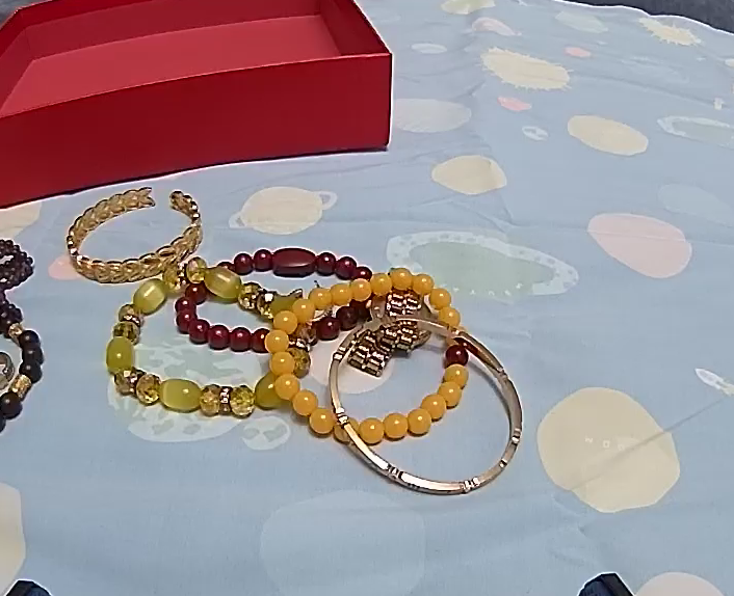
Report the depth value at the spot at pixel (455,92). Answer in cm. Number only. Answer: 37.0
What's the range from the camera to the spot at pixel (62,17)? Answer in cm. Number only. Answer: 43.5
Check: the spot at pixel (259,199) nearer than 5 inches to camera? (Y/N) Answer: N
